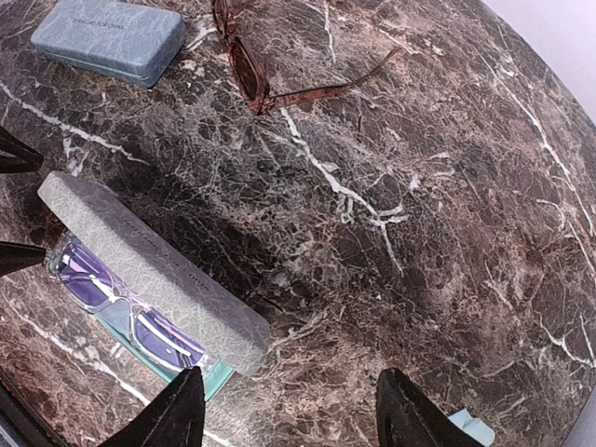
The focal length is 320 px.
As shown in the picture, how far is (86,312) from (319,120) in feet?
0.810

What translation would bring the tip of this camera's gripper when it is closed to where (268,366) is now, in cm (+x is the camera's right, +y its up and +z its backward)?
(-1.6, -5.4, -12.8)

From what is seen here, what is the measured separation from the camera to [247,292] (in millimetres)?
229

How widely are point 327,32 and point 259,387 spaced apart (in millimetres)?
321

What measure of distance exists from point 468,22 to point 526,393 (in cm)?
43.6

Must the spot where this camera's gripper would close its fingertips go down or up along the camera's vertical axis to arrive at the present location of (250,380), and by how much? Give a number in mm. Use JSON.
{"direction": "down", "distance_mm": 65}

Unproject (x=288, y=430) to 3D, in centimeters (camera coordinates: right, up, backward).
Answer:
(-0.1, -16.1, -21.4)

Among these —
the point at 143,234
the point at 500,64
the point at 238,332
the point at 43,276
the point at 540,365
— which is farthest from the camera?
the point at 500,64

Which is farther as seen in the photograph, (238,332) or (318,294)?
(318,294)

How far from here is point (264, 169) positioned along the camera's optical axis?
24.4cm

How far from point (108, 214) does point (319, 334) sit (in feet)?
0.549

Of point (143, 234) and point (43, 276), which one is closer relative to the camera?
point (143, 234)

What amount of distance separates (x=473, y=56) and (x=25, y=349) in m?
0.546

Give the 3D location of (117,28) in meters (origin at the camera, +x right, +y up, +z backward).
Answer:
(-0.150, 0.171, -0.215)

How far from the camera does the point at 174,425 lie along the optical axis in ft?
0.233

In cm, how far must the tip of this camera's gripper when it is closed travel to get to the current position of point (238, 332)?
5.8

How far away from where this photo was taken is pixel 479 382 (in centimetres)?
23.5

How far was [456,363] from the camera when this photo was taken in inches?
9.30

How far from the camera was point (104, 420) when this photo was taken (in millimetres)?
198

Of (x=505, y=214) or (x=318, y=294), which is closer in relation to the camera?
(x=318, y=294)

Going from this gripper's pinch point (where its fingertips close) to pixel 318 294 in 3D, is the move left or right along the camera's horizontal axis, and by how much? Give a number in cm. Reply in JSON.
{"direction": "right", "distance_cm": 2.1}

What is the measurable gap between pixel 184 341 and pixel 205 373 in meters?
0.027

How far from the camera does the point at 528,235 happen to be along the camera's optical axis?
26.4 centimetres

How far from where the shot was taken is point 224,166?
241 millimetres

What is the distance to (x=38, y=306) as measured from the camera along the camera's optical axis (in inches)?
8.12

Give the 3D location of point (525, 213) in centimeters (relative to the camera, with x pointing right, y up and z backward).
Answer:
(24.4, 1.1, -26.7)

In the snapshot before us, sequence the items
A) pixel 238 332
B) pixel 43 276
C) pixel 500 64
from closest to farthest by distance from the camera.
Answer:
pixel 238 332 → pixel 43 276 → pixel 500 64
